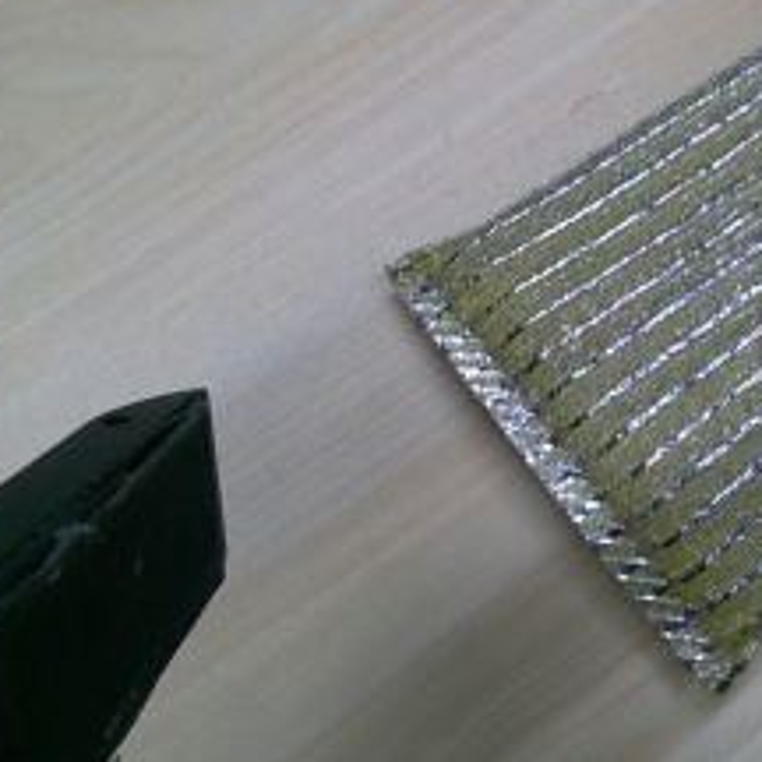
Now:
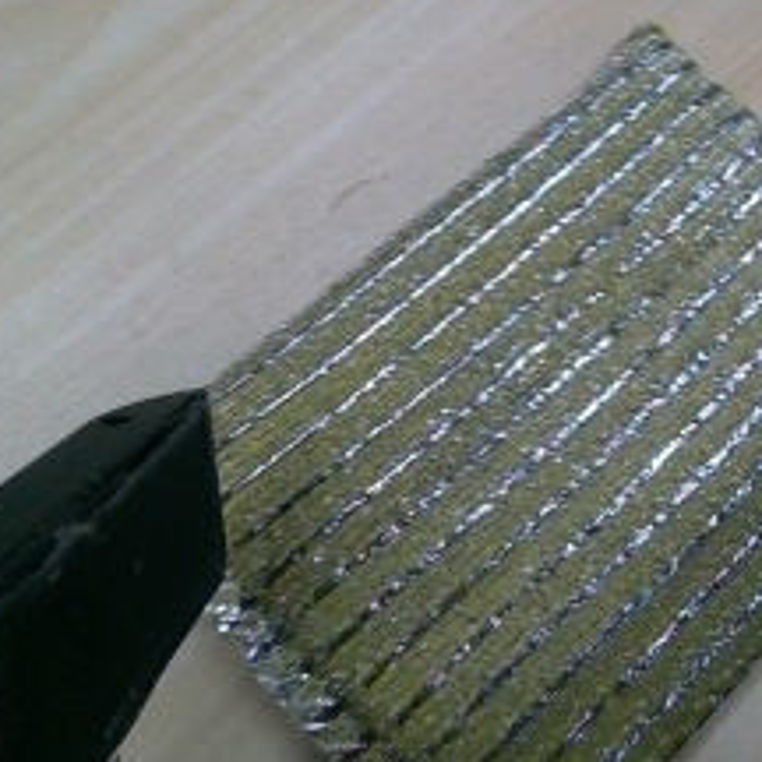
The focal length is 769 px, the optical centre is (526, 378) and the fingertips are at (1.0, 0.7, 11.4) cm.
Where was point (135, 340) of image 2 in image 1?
[417, 193]
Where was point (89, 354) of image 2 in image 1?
[383, 199]
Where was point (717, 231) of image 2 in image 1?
out of view
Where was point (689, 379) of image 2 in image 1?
out of view
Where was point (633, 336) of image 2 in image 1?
out of view
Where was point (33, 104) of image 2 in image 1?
[346, 12]
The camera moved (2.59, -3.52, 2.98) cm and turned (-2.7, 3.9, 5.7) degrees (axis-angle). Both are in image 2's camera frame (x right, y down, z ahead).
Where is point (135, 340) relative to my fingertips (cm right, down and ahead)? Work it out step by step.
Match in image 1: (417, 193)
Lens distortion: small
Without the rotation = (417, 193) rotated by (2.7, -3.9, -5.7) degrees = (341, 166)
Parallax in x = 341 − 135 = 206 px
Pixels from centre = 341 − 526 = -185 px
Depth = (focal length × move right − pixels from centre × move ahead) / parallax = (769 × 2.59 − (-185) × 2.98) / 206 = (1991.71 − (-551.3)) / 206 = 2543.01 / 206 = 12.3 cm
Right of the camera = (x − centre x) × depth / focal length = (135 − 526) × 12.3 / 769 = -6.3 cm
Down from the camera = (y − centre y) × depth / focal length = (340 − 378) × 12.3 / 769 = -0.6 cm
From the fingertips = (right, down, depth) − fingertips = (-6.3, -0.6, 12.3) − (1.0, 0.7, 11.4) = (-7.3, -1.3, 0.9) cm
Between the fingers? no
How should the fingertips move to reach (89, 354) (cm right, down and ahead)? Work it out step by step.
Match in image 1: (383, 199)
Lens distortion: small
Without the rotation = (383, 199) rotated by (2.7, -3.9, -5.7) degrees = (307, 175)
Parallax in x = 307 − 89 = 218 px
Pixels from centre = 307 − 526 = -219 px
Depth = (focal length × move right − pixels from centre × move ahead) / parallax = (769 × 2.59 − (-219) × 2.98) / 218 = (1991.71 − (-652.62)) / 218 = 2644.33 / 218 = 12.1 cm
Right of the camera = (x − centre x) × depth / focal length = (89 − 526) × 12.1 / 769 = -6.9 cm
Down from the camera = (y − centre y) × depth / focal length = (354 − 378) × 12.1 / 769 = -0.4 cm
From the fingertips = (right, down, depth) − fingertips = (-6.9, -0.4, 12.1) − (1.0, 0.7, 11.4) = (-7.9, -1.1, 0.7) cm
Between the fingers? no
